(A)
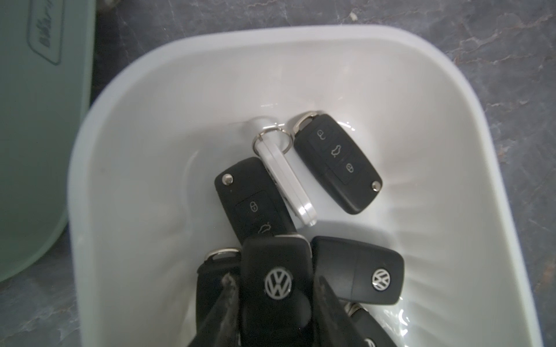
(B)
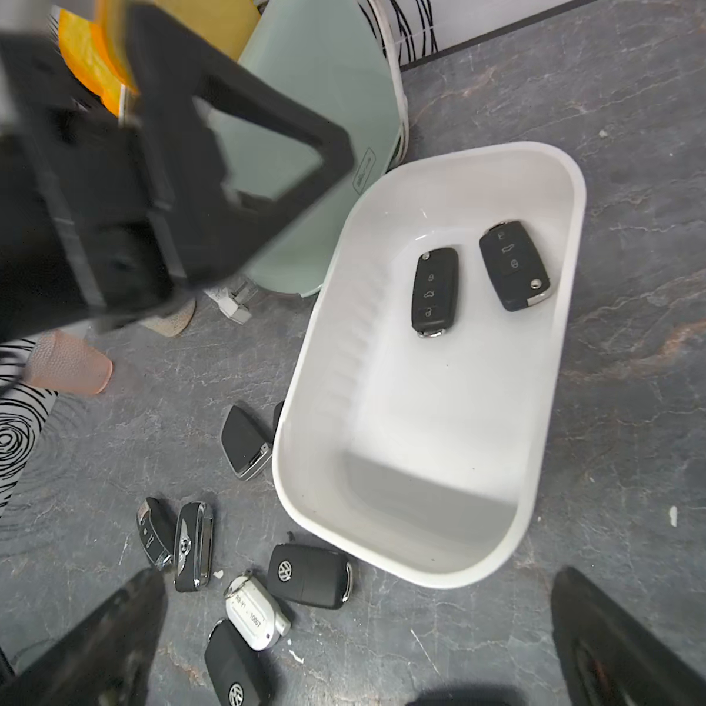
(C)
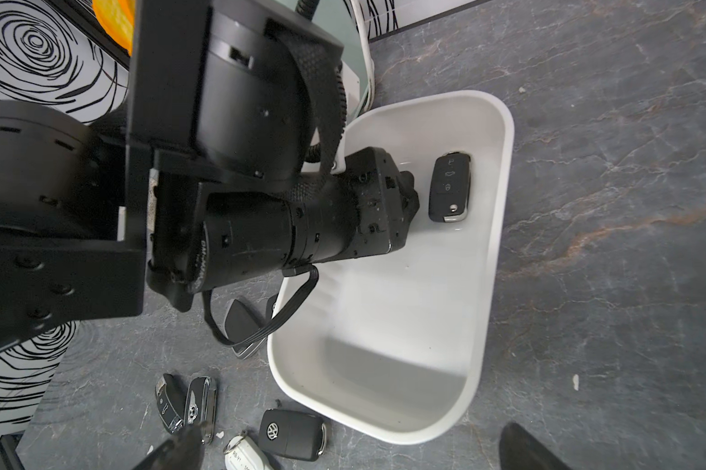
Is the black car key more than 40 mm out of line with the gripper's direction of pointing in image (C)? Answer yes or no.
Yes
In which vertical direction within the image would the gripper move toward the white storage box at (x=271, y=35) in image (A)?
Up
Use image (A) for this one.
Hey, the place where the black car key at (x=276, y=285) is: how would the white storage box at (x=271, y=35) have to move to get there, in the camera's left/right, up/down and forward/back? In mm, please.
Right by 2 mm / down by 96 mm / forward by 8 mm
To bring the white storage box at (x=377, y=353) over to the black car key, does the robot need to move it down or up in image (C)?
Up
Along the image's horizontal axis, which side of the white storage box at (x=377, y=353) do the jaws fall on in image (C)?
Left
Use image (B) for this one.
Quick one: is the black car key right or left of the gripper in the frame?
Right
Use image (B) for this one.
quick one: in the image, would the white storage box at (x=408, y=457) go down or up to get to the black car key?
Up
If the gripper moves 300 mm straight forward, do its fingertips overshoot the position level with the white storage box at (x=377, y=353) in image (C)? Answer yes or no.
Yes
